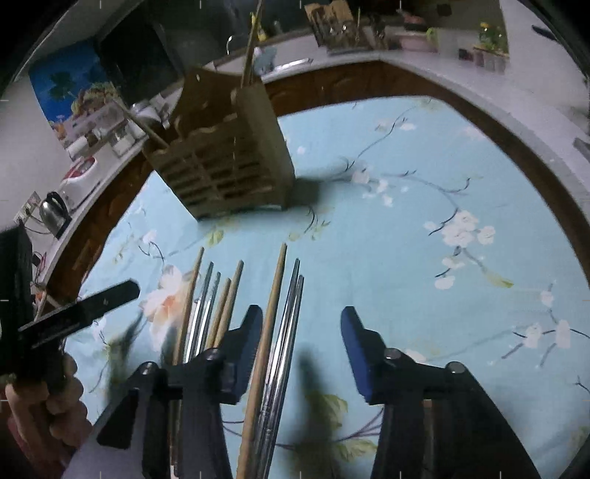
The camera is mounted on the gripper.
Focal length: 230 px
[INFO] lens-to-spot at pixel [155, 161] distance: 21.2 cm
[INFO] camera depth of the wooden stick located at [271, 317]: 17.1 cm
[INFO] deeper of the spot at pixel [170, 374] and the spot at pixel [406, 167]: the spot at pixel [406, 167]
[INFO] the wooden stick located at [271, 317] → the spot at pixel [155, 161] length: 22.2 cm
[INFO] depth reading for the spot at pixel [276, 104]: 101.6 cm
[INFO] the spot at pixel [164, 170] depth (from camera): 22.5 cm
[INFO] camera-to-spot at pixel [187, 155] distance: 20.4 cm
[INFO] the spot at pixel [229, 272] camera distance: 21.6 cm
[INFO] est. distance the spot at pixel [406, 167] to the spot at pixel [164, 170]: 28.7 cm
